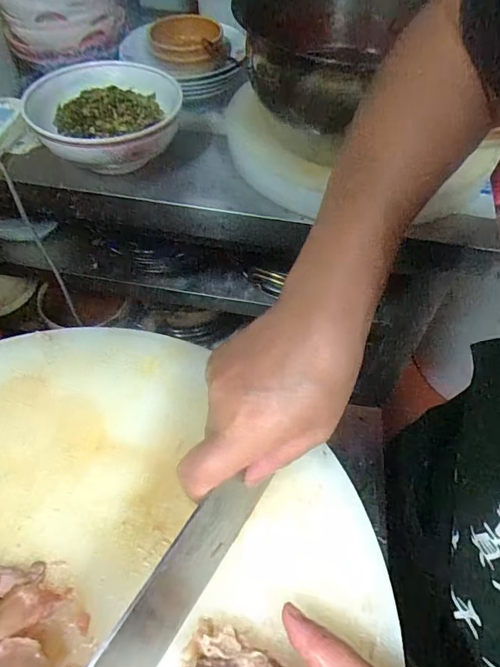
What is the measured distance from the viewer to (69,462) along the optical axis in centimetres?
32.5

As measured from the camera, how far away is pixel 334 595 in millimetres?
278

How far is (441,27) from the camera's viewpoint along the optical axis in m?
0.246

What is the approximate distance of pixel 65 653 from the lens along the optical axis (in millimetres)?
256

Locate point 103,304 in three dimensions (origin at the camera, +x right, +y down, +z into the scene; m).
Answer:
(-0.333, -0.067, 1.023)

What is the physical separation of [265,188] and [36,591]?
1.724 feet

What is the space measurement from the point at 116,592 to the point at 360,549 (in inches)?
6.18

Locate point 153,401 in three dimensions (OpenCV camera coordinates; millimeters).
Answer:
(-76, 53, 354)

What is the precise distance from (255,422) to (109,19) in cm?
78.9

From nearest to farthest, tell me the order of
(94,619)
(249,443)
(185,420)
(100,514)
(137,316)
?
(249,443)
(94,619)
(100,514)
(185,420)
(137,316)

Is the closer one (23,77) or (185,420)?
(185,420)

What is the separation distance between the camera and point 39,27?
69.8cm

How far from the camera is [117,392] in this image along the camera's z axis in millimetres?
361

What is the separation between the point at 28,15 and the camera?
26.97 inches

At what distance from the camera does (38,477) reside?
31.8cm

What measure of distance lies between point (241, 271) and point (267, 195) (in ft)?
0.668

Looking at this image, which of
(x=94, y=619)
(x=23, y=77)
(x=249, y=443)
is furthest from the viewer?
(x=23, y=77)

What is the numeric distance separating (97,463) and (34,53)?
707mm

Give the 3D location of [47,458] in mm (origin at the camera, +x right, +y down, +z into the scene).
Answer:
(-147, 90, 326)

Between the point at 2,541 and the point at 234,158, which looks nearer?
the point at 2,541

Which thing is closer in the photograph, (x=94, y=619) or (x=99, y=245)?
(x=94, y=619)

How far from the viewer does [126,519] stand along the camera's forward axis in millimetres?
305

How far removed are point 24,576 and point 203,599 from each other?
0.360 feet
